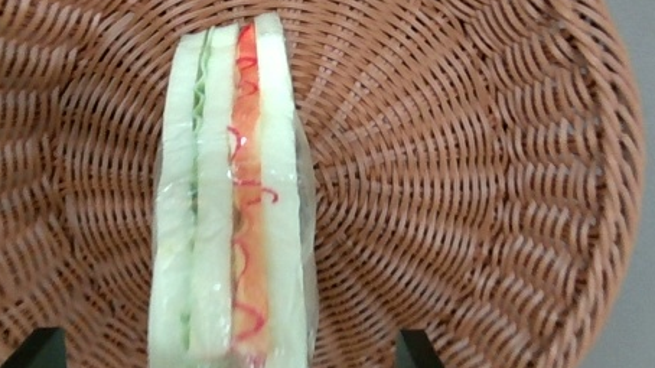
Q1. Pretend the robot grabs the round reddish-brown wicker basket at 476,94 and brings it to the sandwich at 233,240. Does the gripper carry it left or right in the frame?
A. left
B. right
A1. A

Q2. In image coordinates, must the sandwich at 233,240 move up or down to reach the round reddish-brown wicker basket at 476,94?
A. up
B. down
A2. A

